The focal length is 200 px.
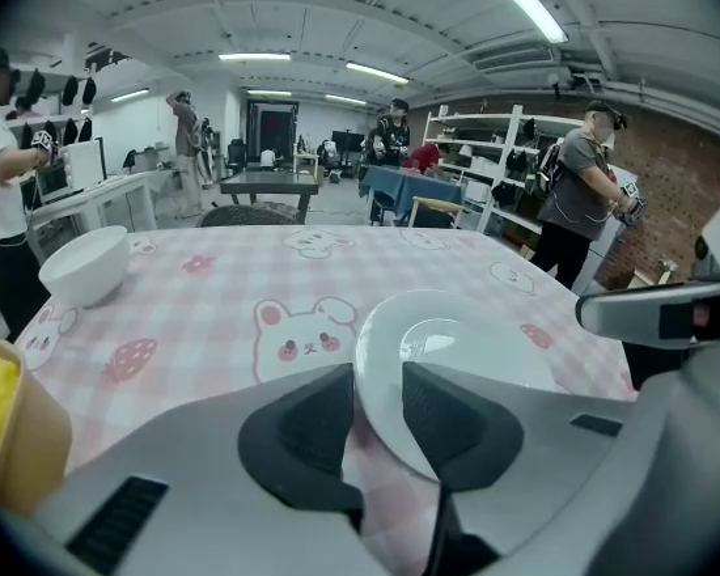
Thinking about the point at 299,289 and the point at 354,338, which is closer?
the point at 354,338

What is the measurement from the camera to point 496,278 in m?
0.24

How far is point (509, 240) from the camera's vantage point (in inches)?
96.76

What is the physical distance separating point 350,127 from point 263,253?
6.54m

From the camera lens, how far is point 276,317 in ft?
0.49

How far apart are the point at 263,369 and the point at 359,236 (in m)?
0.23

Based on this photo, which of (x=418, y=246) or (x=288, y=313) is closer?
(x=288, y=313)

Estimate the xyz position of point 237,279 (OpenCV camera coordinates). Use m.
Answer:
(-0.117, -0.006, 0.176)

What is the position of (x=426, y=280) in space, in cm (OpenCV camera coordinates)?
(7.5, -0.8, 21.6)

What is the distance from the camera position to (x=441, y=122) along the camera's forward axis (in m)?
2.80

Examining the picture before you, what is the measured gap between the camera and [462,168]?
2.49 meters

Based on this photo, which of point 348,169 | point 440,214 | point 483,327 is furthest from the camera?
point 348,169

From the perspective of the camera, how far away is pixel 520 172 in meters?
1.70

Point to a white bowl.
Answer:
[84, 263]

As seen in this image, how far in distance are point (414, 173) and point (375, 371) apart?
5.601ft

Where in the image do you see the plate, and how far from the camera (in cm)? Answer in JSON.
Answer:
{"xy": [481, 348], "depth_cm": 13.2}

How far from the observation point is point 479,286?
0.726ft

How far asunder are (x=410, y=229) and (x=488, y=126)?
3.60 meters

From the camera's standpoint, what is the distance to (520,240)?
2.29 metres
